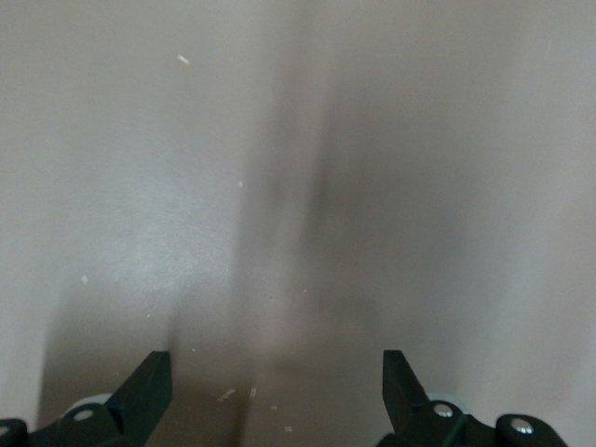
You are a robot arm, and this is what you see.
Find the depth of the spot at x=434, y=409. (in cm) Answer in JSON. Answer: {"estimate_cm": 10.6}
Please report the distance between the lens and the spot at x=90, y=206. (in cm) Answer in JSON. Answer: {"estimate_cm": 27.8}
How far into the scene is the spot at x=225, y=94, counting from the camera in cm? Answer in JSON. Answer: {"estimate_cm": 28.0}
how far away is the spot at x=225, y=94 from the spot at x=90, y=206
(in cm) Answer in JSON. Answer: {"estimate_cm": 13.6}
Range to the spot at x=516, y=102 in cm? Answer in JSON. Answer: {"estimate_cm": 31.0}
